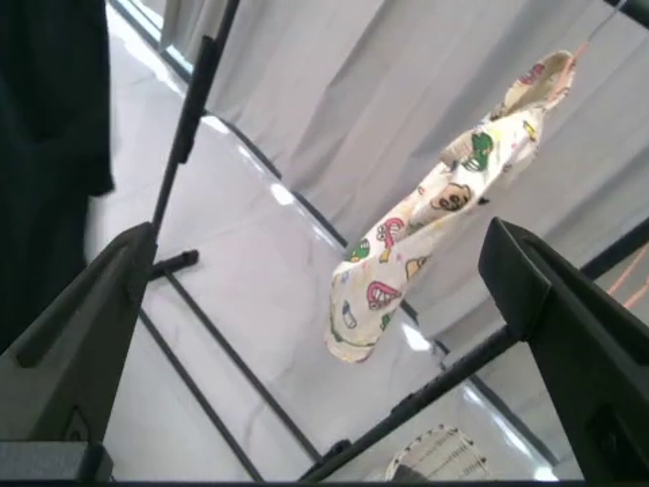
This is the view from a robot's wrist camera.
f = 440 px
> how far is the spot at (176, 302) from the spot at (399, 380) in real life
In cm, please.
Around 76.7 centimeters.
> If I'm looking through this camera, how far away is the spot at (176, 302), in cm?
I'd say 124.9 centimeters.
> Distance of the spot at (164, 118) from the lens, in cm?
178.9 centimeters, roughly.
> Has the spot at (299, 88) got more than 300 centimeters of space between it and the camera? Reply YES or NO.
NO.
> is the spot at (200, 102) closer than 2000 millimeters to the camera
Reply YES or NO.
YES.
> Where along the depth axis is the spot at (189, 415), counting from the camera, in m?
Somewhere near 1.059 meters.
